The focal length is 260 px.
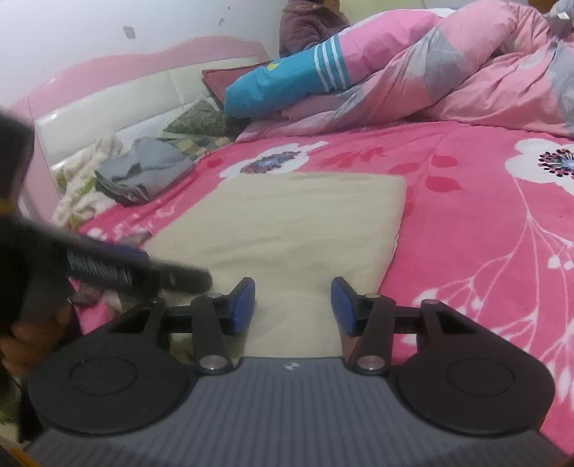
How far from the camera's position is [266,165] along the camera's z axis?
1.900ft

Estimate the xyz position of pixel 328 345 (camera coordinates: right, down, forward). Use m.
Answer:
(0.017, 0.057, 0.111)

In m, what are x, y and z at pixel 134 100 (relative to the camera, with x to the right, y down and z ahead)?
(-0.650, -0.495, 0.887)

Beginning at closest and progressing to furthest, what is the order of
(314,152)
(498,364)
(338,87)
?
(498,364) → (314,152) → (338,87)

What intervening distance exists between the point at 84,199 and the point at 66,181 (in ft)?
0.584

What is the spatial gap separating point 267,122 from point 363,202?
0.700 meters

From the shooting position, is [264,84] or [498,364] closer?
[498,364]

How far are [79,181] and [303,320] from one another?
867mm

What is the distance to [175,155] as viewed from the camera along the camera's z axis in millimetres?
755

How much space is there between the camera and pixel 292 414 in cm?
4.0

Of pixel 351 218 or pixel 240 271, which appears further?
pixel 351 218

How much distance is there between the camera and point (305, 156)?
55.1cm

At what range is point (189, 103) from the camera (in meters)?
1.103

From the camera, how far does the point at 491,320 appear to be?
12.0cm

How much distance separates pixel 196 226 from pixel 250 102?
641 mm

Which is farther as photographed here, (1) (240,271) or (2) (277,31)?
(2) (277,31)

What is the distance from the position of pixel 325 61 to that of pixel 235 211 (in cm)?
54.7

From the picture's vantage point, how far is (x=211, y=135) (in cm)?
94.0

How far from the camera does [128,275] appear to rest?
0.124 m

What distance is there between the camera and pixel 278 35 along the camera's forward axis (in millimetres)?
1735

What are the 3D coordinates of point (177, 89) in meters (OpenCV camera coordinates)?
(-0.526, -0.598, 1.049)

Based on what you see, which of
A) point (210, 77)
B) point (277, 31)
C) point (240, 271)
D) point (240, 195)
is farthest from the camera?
point (277, 31)

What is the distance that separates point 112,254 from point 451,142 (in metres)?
0.515
